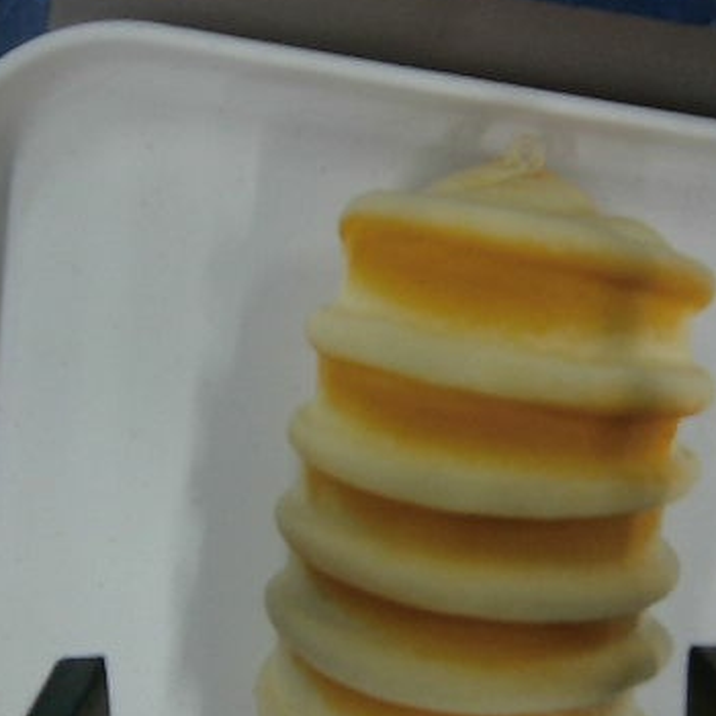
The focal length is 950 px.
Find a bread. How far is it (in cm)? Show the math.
Position in the image: (502, 455)
Endpoints: (302, 467), (661, 526)
Apparent size = √((661 - 302)² + (526 - 467)²) = 364 px
True size ≈ 5.6 cm
Distance from the camera = focal length × true size / apparent size = 950 × 5.6 / 364 = 14.6 cm
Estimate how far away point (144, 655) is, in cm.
18.6
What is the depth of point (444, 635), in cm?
14.1
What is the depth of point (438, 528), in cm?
13.8
